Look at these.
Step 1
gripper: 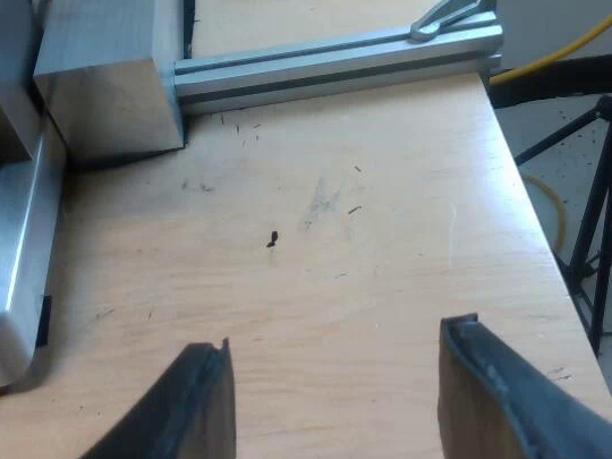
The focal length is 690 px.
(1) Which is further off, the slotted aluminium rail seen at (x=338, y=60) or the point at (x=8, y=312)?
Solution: The slotted aluminium rail seen at (x=338, y=60)
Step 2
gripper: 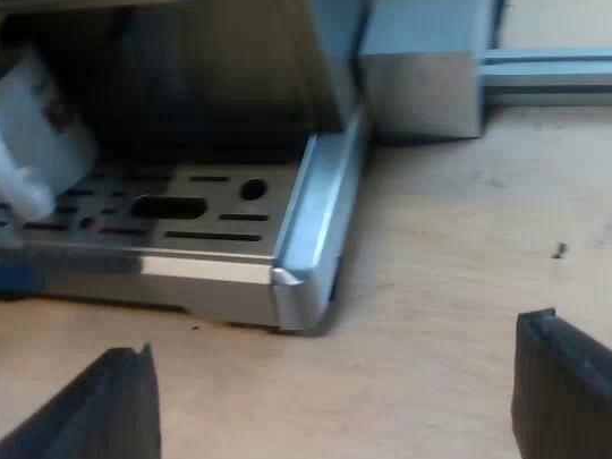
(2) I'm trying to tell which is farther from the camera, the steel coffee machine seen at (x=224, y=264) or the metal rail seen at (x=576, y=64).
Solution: The metal rail
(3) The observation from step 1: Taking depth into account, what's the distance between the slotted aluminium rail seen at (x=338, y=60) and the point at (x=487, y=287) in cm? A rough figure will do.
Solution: 20 centimeters
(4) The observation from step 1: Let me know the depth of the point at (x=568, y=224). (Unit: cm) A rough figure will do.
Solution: 139 centimeters
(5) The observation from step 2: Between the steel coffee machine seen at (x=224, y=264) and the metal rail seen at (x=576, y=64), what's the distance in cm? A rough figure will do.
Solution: 28 centimeters
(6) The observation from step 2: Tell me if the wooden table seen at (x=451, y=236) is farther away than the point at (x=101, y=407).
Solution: Yes
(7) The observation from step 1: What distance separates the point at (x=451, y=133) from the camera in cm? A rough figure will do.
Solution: 48 centimeters
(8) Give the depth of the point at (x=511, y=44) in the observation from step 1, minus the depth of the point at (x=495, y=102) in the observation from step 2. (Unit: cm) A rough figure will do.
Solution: 93 centimeters
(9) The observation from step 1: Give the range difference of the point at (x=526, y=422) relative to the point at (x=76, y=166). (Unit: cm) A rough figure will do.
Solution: -41 centimeters
